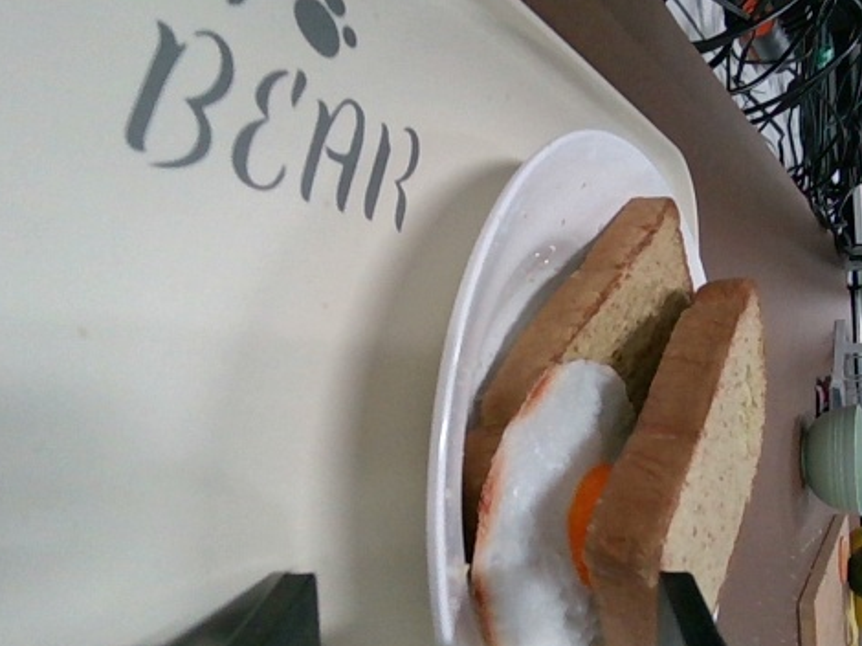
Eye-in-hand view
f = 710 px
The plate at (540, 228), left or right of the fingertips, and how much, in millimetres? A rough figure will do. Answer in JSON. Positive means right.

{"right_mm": 12}

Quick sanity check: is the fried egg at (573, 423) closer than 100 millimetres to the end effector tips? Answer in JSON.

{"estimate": true}

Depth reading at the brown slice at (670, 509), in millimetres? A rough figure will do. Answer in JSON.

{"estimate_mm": 180}

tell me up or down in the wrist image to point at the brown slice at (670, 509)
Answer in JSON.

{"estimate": "up"}

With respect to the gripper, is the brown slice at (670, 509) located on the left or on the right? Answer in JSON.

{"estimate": "right"}

